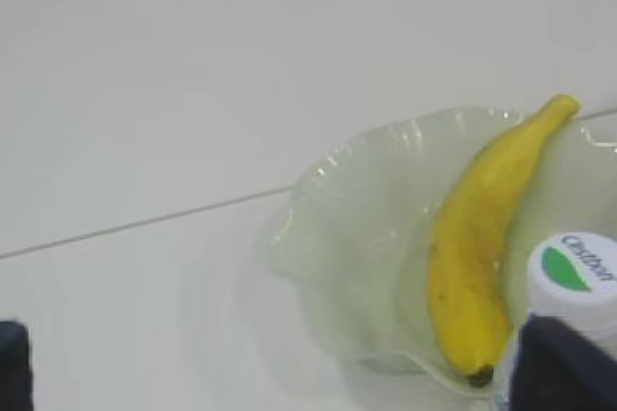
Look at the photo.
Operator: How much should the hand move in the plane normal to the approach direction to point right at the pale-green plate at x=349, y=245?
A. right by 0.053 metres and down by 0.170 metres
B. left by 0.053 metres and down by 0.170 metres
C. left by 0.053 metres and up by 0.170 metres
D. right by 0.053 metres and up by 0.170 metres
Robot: A.
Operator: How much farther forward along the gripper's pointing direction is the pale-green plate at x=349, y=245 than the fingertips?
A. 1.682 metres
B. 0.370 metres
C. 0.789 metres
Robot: B.
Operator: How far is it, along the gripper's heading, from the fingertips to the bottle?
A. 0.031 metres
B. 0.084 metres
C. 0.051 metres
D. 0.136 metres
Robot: D.
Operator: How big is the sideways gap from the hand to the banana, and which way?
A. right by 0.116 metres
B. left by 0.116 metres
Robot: A.
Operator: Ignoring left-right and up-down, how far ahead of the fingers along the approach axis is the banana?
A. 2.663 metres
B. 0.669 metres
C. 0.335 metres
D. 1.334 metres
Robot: C.
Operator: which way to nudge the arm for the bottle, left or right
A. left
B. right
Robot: B.
